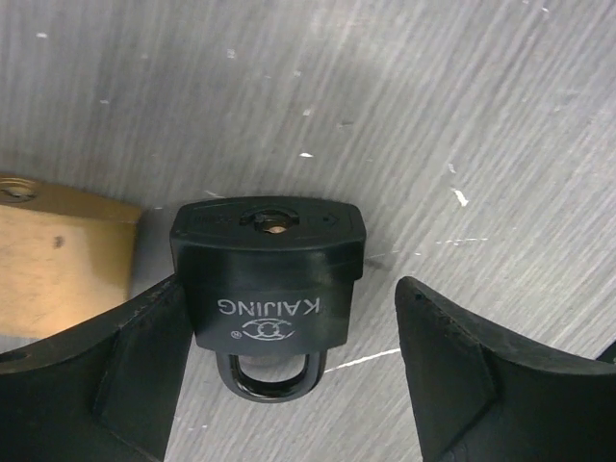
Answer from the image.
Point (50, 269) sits 12.2 centimeters from the camera.
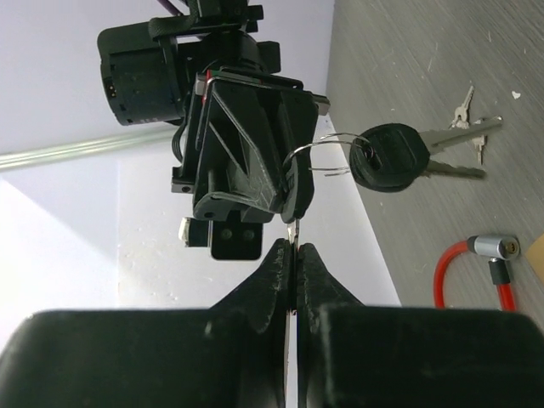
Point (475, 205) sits 41.2 centimeters from the camera.
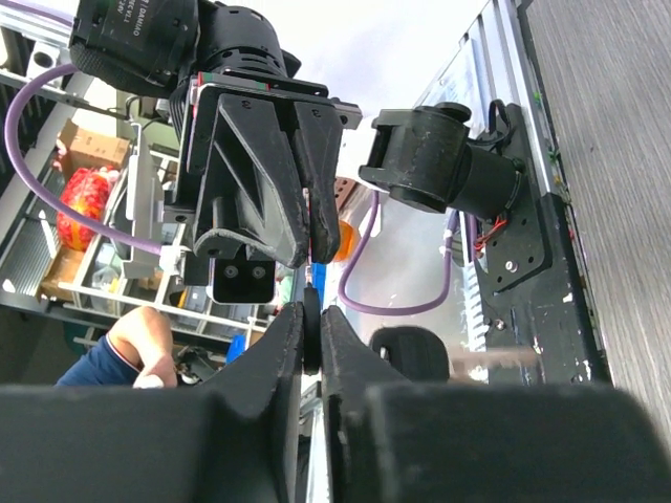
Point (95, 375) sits 100.4 centimeters from the camera.
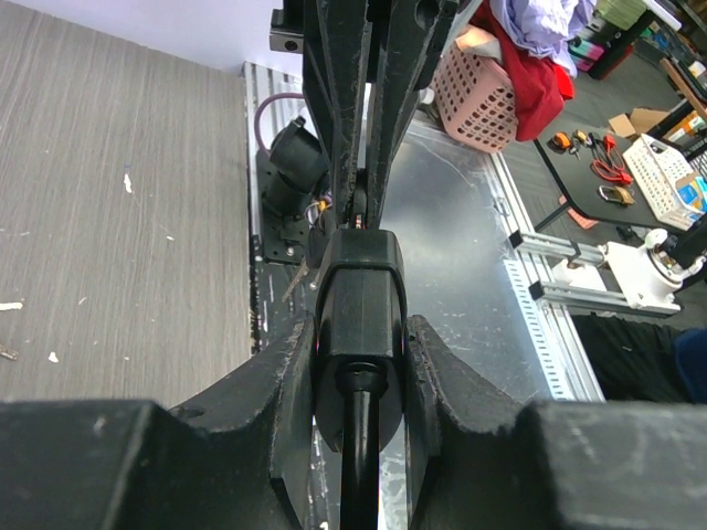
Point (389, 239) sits 14.7 centimeters from the camera.
